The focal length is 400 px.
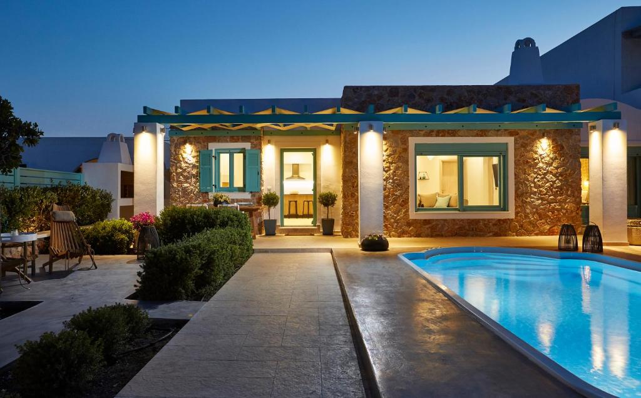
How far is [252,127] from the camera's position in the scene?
10898 mm

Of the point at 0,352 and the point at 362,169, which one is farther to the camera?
the point at 362,169

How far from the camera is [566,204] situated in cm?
1012

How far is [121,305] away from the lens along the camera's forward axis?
358 centimetres

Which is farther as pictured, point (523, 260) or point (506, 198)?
point (506, 198)

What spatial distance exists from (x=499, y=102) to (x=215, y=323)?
371 inches

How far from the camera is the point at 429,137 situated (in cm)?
1009

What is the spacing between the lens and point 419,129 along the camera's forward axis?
394 inches

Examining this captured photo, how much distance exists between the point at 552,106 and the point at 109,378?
1115 centimetres

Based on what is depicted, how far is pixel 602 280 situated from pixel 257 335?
5709 millimetres

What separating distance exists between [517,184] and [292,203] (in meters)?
7.82

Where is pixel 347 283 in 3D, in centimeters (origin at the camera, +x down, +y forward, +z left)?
(105, 500, -33)

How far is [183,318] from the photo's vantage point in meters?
3.89

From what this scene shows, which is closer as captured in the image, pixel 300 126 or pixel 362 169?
pixel 362 169

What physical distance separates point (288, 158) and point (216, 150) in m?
3.92

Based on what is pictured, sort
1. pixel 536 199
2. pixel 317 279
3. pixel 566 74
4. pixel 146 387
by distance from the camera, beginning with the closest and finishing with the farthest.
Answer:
pixel 146 387, pixel 317 279, pixel 536 199, pixel 566 74

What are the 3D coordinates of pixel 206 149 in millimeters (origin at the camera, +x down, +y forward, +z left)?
(-1362, 11055, 3109)

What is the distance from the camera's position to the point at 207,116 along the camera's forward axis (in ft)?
27.8

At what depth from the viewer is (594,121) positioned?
871 cm

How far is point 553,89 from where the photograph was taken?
10.4 metres

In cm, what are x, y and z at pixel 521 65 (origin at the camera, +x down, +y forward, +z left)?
(-414, 1251, -621)

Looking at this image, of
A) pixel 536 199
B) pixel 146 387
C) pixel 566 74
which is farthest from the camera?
pixel 566 74

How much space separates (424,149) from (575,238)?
388 cm
